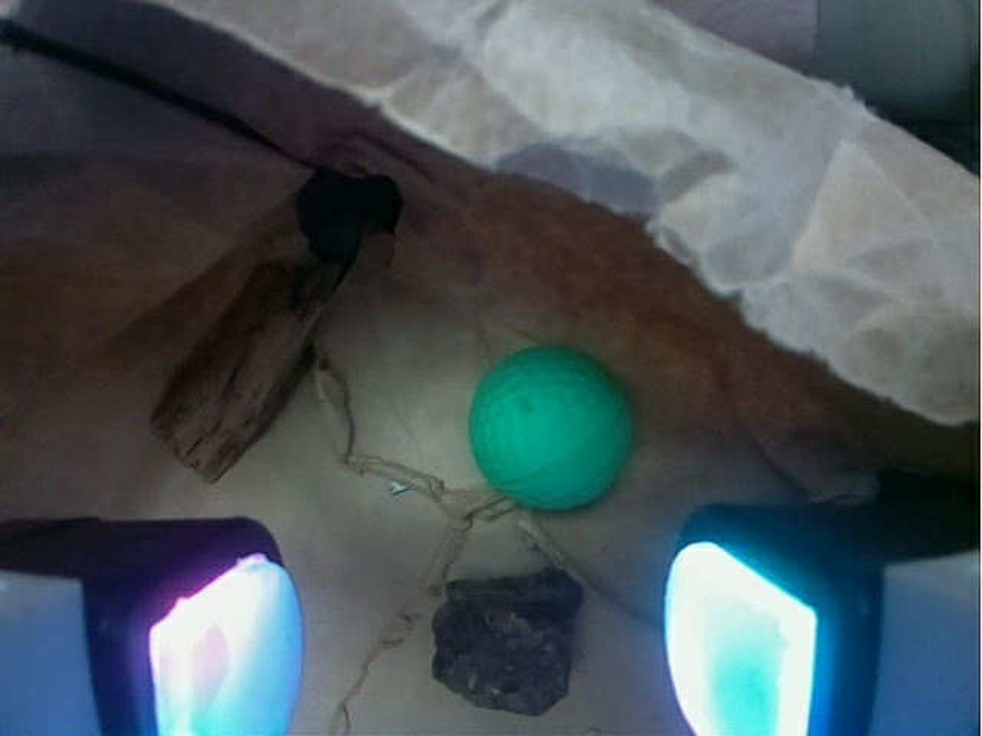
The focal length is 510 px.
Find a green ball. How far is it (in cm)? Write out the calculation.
Pixel: (550, 413)
Edge pixels: (482, 383), (619, 471)
Apparent span = √((619 − 482)² + (471 − 383)²) = 163 px
Physical span ≈ 4.0 cm
Distance = focal length × physical span ÷ apparent span = 510 × 4.0 ÷ 163 = 12.5 cm
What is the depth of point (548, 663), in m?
0.110
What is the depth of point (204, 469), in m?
0.133
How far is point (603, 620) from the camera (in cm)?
13.5
